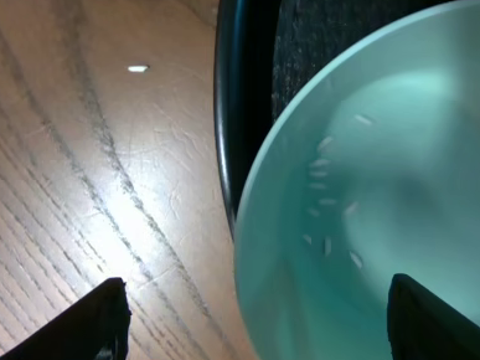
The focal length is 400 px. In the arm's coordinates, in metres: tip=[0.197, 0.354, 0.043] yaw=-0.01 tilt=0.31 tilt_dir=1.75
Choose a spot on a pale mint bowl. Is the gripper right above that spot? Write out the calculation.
Pale mint bowl: at (455, 169)
Where the gripper would land: (259, 294)
Offset right in the image ≈ 0.064 m
Offset up in the image ≈ 0.028 m
Image right, in the arm's axes = (cos(yaw), sin(yaw)) = (cos(-0.01), sin(-0.01)) = (1.000, -0.010)
Image up, in the arm's axes = (-sin(yaw), cos(yaw)) = (0.010, 1.000)
Move = offset right · image right + offset up · image up = 0.064 · (1.000, -0.010) + 0.028 · (0.010, 1.000) = (0.064, 0.027) m
Target = tip + move = (0.197, 0.354) + (0.064, 0.027) = (0.261, 0.381) m
Distance to move = √(0.064² + 0.027²) = 0.069 m
Lined up (within 0.02 m)? 0.069 ≥ 0.02, so no
